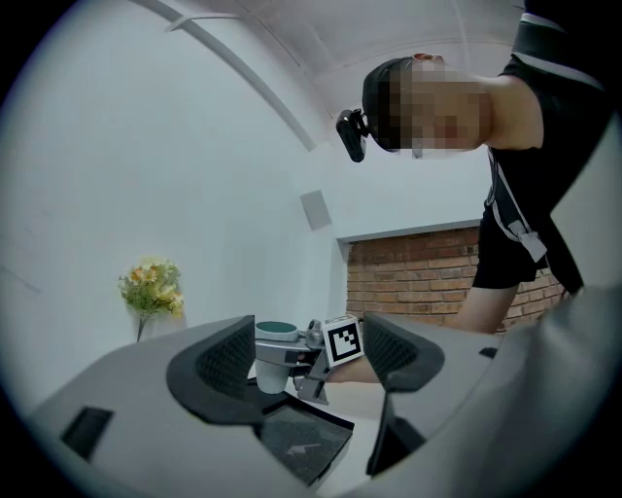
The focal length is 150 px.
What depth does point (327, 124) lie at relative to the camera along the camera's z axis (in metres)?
1.246

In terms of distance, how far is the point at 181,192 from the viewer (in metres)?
0.335

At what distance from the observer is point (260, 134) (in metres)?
0.615

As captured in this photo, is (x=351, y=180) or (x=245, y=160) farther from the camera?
(x=351, y=180)

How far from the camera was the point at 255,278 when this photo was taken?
21.18 inches

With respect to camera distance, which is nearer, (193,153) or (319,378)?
(319,378)

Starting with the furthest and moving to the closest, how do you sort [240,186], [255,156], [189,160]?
1. [255,156]
2. [240,186]
3. [189,160]

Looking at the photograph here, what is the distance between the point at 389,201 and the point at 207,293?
918 mm

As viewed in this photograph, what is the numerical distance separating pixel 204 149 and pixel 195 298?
49.3cm

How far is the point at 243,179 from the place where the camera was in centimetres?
53.1

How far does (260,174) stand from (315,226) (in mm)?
425

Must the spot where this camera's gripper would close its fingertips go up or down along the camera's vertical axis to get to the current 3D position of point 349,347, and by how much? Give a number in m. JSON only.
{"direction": "down", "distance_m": 0.105}

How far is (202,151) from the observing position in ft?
1.252

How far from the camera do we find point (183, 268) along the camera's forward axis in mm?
334

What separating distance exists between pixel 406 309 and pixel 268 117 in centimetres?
129.8

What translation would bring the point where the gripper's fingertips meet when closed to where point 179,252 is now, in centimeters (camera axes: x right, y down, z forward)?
(-37.3, -3.9, 22.0)

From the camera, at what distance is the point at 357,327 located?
215 millimetres

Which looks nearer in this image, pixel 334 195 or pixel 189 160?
pixel 189 160

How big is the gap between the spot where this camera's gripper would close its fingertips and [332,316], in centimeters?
68.3

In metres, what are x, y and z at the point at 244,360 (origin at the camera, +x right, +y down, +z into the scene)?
(-0.039, 0.068, 0.070)

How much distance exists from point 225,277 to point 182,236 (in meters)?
0.188

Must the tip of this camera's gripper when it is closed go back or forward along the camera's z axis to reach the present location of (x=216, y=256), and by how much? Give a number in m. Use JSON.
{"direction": "forward", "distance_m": 0.315}

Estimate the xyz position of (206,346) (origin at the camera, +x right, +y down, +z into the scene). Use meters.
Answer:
(-0.042, 0.041, 0.046)

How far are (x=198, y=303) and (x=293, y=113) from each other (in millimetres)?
1141

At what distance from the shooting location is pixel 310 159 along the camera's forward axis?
37.14 inches

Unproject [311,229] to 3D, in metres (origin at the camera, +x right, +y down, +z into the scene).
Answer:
(0.010, -0.112, 0.895)

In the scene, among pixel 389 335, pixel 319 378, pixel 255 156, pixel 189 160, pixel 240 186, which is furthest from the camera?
pixel 255 156
